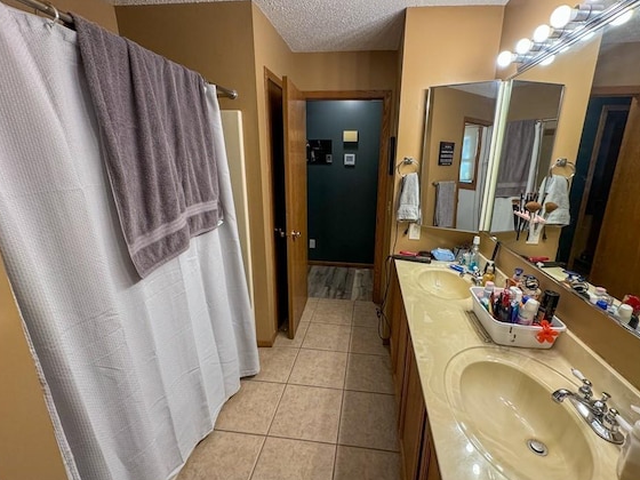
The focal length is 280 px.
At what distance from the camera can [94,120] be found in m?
0.94

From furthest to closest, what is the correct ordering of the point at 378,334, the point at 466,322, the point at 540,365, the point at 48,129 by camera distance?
the point at 378,334, the point at 466,322, the point at 540,365, the point at 48,129

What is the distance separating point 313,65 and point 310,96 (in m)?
0.28

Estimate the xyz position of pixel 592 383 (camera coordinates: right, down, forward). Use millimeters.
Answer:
(888, 466, 840)

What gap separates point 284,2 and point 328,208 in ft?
7.71

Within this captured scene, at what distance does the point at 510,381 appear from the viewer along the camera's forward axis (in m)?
0.93

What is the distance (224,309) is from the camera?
1.67 m

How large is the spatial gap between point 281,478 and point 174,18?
272cm

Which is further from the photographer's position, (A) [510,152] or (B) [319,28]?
(B) [319,28]

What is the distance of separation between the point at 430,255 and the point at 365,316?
3.51 feet

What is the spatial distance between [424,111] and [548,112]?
77 centimetres

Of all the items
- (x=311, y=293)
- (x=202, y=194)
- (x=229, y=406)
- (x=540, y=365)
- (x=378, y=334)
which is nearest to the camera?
(x=540, y=365)

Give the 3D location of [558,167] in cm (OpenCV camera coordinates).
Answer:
(101, -31, 109)

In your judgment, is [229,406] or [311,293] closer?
[229,406]

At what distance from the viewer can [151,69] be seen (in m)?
1.11

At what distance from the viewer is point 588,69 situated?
982 millimetres

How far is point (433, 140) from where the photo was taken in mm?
1843

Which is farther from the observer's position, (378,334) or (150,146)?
(378,334)

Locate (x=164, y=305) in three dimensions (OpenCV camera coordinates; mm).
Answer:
(-671, 286, 1251)

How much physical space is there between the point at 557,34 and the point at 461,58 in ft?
2.23

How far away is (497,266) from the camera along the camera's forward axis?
5.25ft

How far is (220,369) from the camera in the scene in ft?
5.48

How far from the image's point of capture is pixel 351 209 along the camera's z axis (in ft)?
12.3
